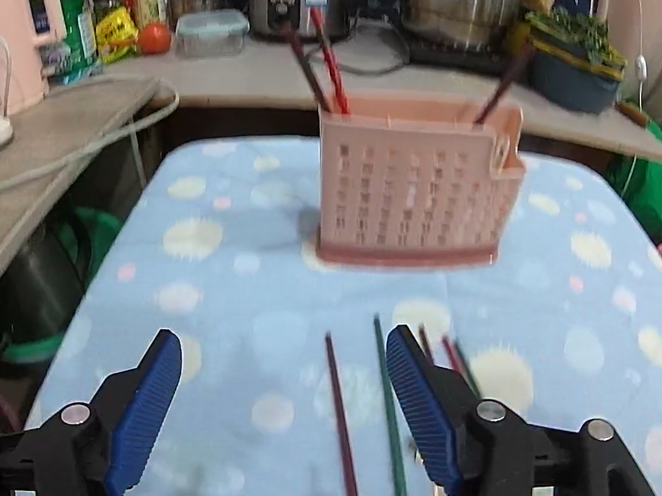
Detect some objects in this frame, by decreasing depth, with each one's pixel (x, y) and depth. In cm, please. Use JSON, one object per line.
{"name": "yellow snack packet", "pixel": [117, 34], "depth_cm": 82.0}
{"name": "red tomato", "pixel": [155, 38], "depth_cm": 78.9}
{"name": "clear plastic food container", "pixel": [222, 32], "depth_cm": 73.8}
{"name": "blue vegetable basin", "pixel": [578, 87], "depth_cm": 59.7}
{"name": "pink plastic basket", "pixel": [408, 179], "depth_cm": 30.9}

